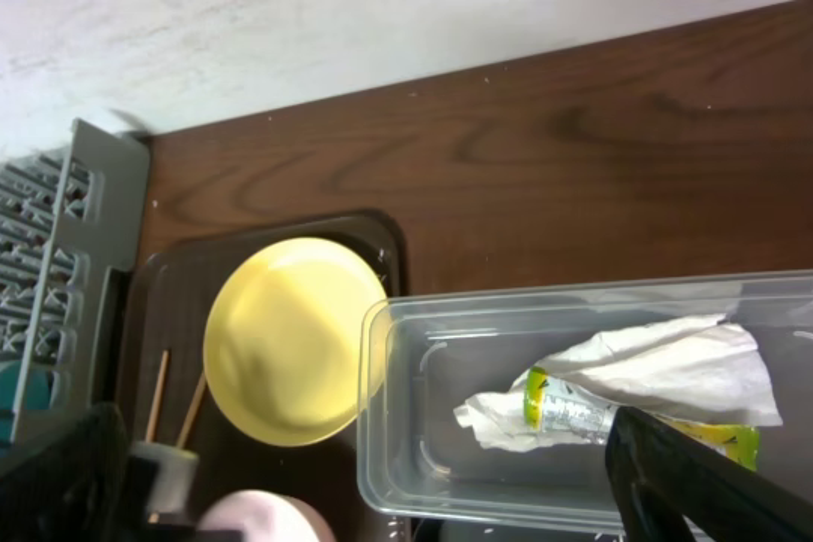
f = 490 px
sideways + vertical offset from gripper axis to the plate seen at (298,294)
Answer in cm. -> left 6.0 centimetres and down 14.4 centimetres
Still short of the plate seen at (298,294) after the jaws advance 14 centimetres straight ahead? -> yes
